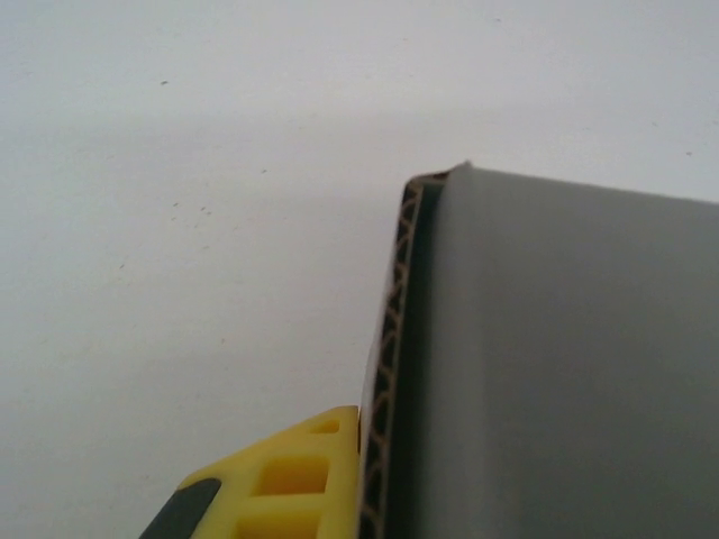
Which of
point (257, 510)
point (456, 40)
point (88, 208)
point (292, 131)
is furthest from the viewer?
point (456, 40)

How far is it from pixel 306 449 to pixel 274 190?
11.1 cm

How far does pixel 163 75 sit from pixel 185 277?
0.101m

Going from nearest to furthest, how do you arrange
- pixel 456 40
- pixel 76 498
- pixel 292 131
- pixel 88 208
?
1. pixel 76 498
2. pixel 88 208
3. pixel 292 131
4. pixel 456 40

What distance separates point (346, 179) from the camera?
0.169 meters

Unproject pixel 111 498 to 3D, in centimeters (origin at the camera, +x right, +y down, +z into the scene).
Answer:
(-6.4, 5.9, 11.3)

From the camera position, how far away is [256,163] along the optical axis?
0.557ft

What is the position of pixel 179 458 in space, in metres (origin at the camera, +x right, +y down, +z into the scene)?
(-0.048, 0.051, 0.119)

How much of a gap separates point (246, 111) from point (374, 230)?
77 mm

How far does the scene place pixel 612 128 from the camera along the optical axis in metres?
0.194

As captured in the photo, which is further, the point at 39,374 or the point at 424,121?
the point at 424,121

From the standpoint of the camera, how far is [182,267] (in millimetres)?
146

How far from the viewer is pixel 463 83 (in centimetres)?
20.0

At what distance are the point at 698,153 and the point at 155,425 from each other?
0.774ft

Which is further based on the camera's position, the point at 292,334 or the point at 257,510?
the point at 292,334

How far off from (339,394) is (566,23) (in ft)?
0.742

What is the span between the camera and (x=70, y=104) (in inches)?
6.97

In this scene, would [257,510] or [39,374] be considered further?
[39,374]

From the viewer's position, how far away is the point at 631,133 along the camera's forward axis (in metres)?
0.193

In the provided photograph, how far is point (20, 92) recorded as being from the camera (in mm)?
178

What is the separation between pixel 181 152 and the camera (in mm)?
170

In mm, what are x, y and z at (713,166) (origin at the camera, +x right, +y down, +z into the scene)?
(154, -44, 187)

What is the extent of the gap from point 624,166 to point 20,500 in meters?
0.234
